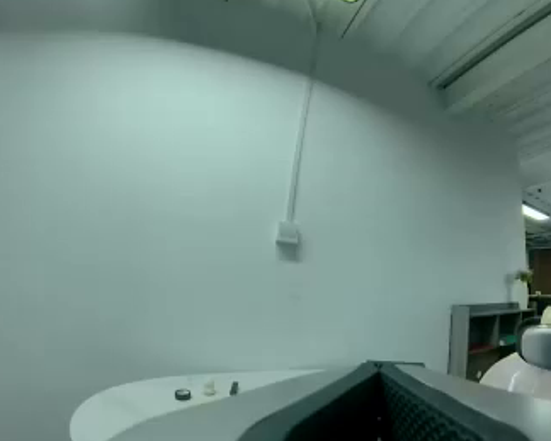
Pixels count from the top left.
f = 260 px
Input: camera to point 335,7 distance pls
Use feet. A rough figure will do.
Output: 4
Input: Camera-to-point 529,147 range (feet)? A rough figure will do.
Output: 6
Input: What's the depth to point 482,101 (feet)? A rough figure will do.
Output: 5
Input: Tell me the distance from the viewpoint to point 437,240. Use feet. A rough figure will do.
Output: 4
